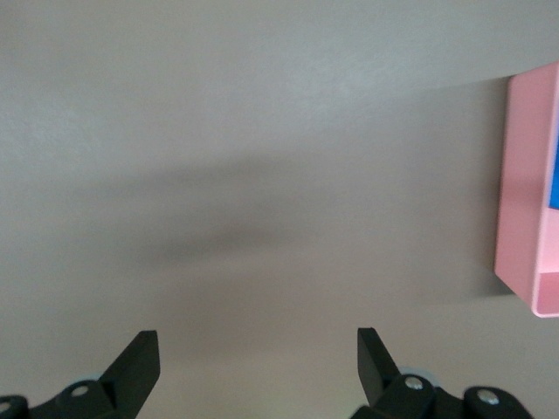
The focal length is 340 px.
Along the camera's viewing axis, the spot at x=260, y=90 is 47 centimeters out.
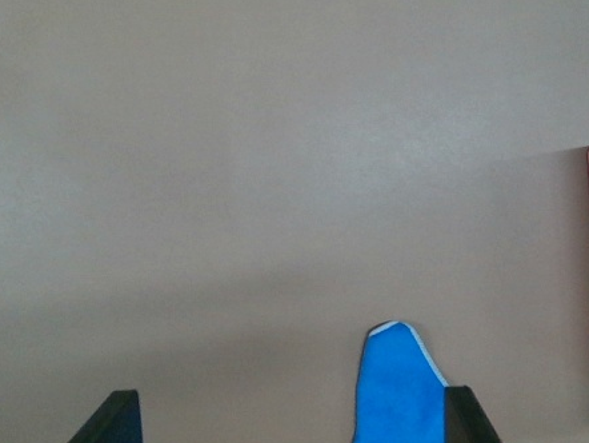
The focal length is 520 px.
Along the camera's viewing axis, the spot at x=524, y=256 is 60 centimeters out.
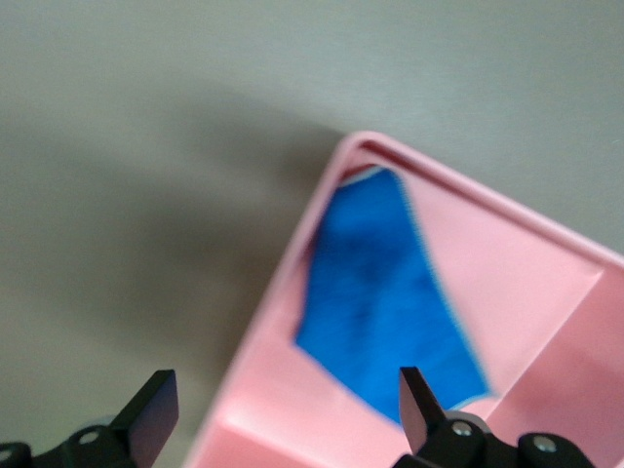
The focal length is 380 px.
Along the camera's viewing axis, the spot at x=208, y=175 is 30 centimeters out.
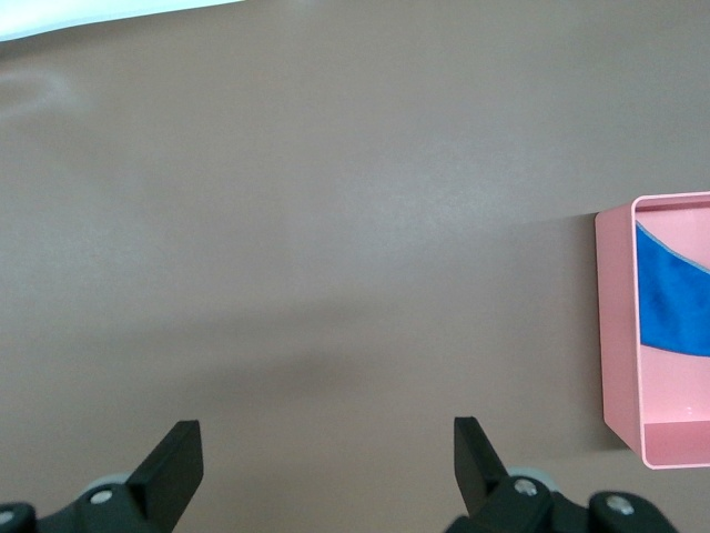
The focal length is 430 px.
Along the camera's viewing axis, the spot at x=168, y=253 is 62 centimeters out.
